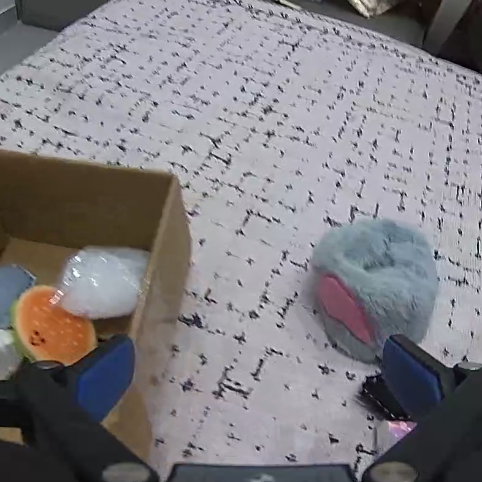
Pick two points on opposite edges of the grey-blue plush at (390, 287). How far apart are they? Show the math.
Actual size ≈ 8.3 cm
Endpoints: (316, 302), (437, 278)
Apparent size = √((437 - 316)² + (302 - 278)²) = 123 px
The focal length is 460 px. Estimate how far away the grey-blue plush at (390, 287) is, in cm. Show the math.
Distance from the camera = focal length · actual size / apparent size = 460 · 8.3 / 123 = 31.0 cm
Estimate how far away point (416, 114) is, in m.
0.51
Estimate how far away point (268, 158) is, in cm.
42.5
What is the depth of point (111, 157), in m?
0.41
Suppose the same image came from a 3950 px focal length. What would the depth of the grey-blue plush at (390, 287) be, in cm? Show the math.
Distance from the camera = focal length · actual size / apparent size = 3950 · 8.3 / 123 = 266.5 cm
